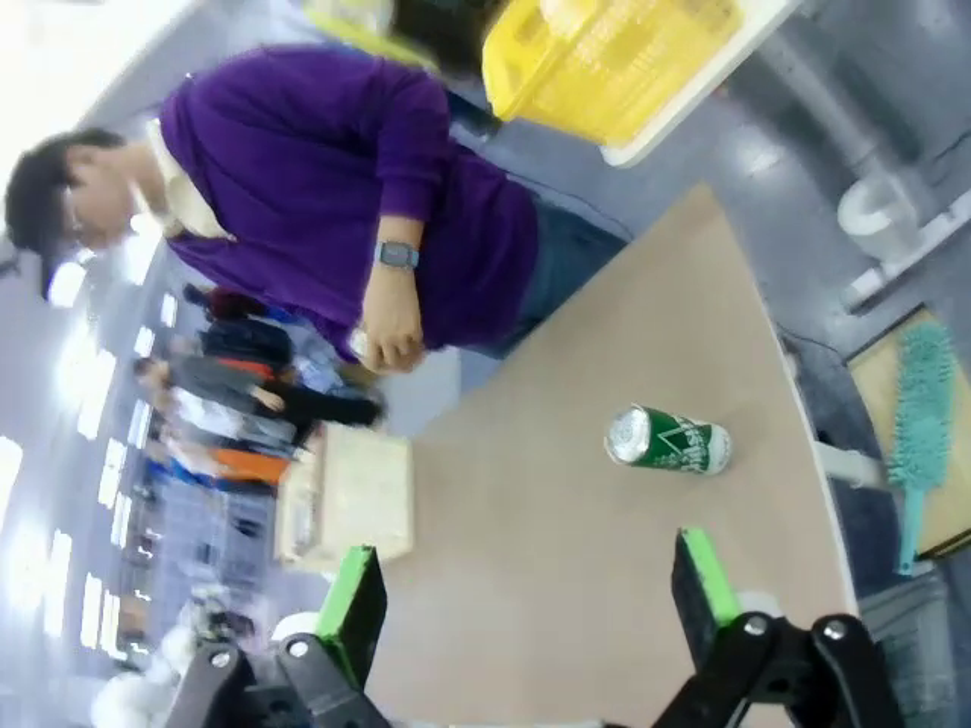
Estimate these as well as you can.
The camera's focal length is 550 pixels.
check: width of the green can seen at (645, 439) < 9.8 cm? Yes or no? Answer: yes
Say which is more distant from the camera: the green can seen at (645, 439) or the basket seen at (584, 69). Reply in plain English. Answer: Given the green can seen at (645, 439) and the basket seen at (584, 69), the farther one from the lens is the basket.
